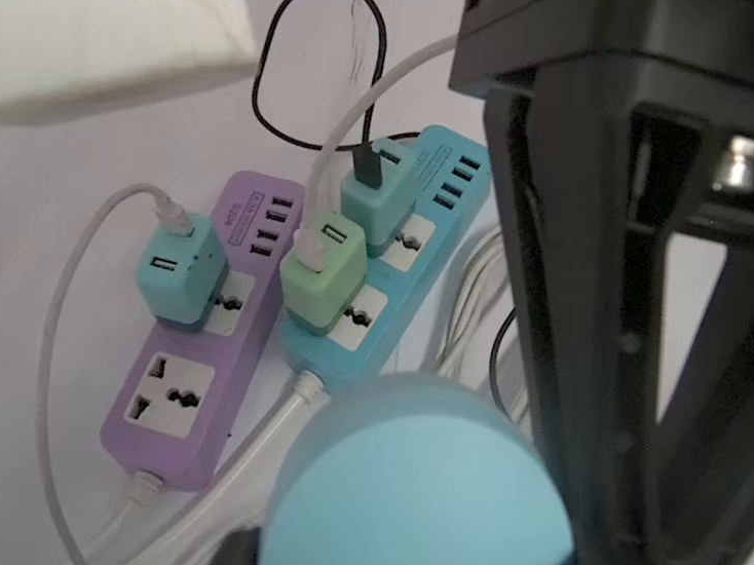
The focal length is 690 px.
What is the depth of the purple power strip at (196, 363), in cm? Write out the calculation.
Physical size: about 15.8 cm
Edges: (148, 470), (281, 178)
Size in pixels = sqrt((281 - 148)^2 + (470 - 178)^2) = 321 px
Depth = focal length * physical size / size in pixels = 690 * 15.8 / 321 = 34.0 cm
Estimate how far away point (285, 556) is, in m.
0.075
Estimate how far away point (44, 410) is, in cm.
35.1
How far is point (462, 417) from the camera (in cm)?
8.1
